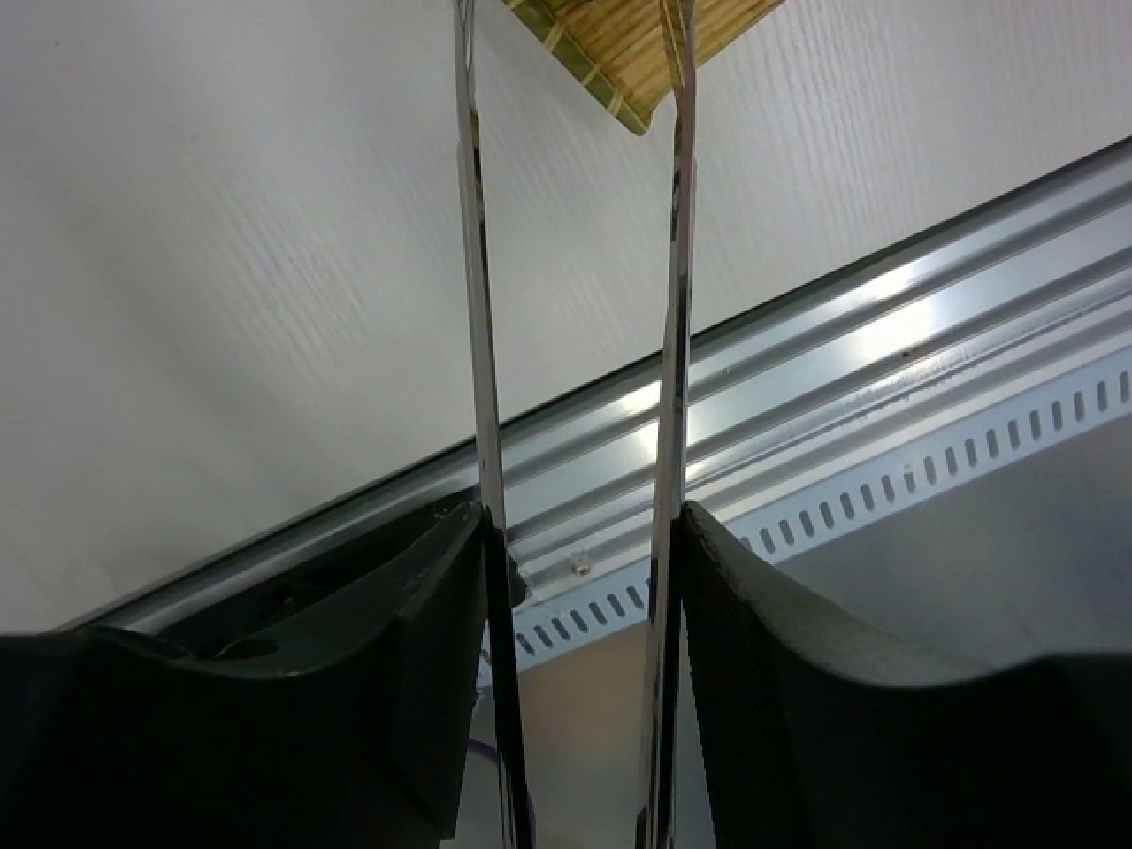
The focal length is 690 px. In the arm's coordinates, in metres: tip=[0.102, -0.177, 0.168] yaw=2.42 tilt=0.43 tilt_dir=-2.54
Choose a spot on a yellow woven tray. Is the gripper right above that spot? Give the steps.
Yellow woven tray: pixel (607, 43)
Spot straight below the gripper: (542, 305)
Error right in the image ≈ 0.023 m
Error up in the image ≈ 0.096 m
Image right, in the arm's axes = (cos(yaw), sin(yaw)) = (cos(2.42), sin(2.42)) = (-0.751, 0.661)
Image up, in the arm's axes = (-sin(yaw), cos(yaw)) = (-0.661, -0.751)
Move = error right × image right + error up × image up = 0.023 × (-0.751, 0.661) + 0.096 × (-0.661, -0.751) = (-0.081, -0.057) m
New position = tip + move = (0.102, -0.177) + (-0.081, -0.057) = (0.021, -0.234) m
Distance to move = √((-0.081)² + (-0.057)²) = 0.099 m
Lined up (within 0.02 m)? 0.099 ≥ 0.02, so no
